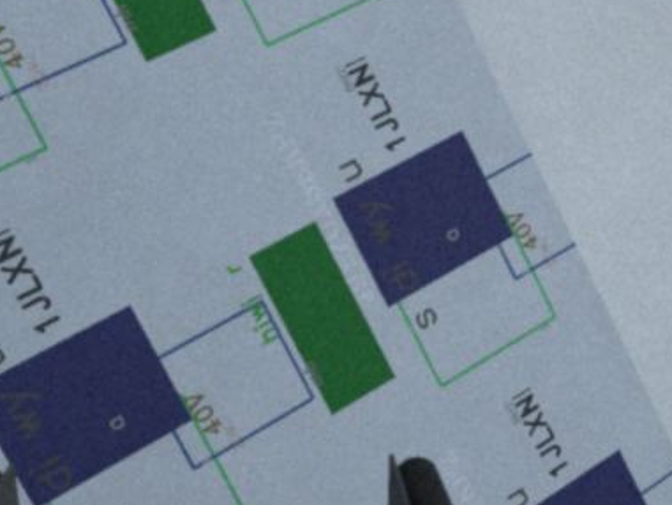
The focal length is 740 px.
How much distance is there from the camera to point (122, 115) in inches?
6.11

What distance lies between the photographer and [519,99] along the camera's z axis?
18.4 centimetres

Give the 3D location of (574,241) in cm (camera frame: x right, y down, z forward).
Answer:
(5.8, -0.3, 18.5)

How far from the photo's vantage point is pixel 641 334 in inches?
7.44

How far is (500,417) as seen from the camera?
17.5 cm

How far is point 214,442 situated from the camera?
0.156 metres

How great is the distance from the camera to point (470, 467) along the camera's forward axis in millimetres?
172

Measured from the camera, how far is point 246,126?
0.163 meters

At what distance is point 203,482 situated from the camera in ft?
0.506

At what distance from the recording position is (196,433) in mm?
155
